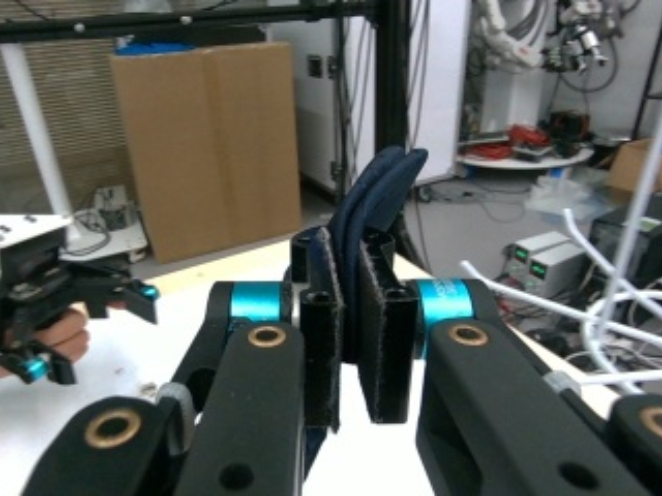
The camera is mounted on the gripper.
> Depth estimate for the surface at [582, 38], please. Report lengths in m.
2.60
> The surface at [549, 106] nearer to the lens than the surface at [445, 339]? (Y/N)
N.
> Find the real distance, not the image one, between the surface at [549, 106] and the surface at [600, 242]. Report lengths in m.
2.11
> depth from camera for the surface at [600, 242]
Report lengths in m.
1.48
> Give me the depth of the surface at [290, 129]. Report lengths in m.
2.12
